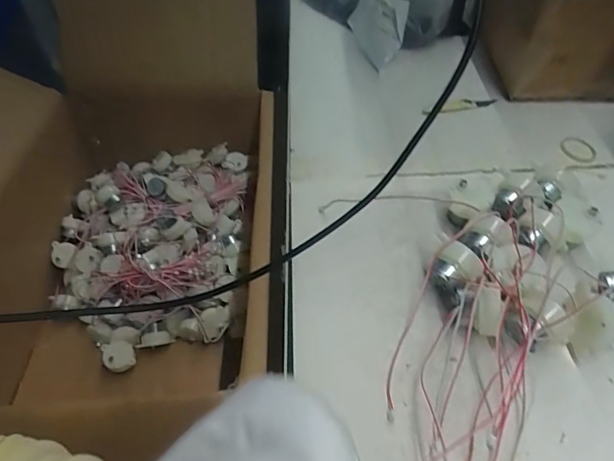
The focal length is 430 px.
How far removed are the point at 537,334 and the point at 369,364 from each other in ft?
0.325

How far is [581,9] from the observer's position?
0.358 m

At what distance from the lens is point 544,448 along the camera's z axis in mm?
232

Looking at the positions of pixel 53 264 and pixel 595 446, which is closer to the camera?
pixel 595 446

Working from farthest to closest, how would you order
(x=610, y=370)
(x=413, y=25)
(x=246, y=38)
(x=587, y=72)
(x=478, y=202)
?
(x=246, y=38) > (x=413, y=25) > (x=587, y=72) > (x=478, y=202) > (x=610, y=370)

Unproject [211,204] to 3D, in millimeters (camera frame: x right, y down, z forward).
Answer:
(-130, -35, 589)

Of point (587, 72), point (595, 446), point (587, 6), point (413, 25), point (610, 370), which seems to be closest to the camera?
point (595, 446)

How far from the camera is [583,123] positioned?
1.309ft

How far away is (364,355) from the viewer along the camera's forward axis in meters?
0.268

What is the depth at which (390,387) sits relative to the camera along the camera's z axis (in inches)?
10.00

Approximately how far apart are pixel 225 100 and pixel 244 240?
0.218 meters

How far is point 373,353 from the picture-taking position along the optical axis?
10.55 inches

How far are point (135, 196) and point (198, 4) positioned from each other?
298 mm

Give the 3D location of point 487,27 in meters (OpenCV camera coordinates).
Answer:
(0.188, -0.212, 0.454)

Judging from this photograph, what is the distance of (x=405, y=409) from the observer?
0.810ft

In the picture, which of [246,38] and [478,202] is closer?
[478,202]

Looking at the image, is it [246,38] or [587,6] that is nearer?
[587,6]

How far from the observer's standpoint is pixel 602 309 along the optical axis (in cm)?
24.7

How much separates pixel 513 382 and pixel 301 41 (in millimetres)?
427

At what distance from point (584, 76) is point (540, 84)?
0.038 metres

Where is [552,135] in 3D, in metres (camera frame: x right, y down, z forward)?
(0.220, -0.085, 0.389)

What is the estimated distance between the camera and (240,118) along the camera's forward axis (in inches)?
27.27

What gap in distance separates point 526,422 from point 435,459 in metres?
0.056
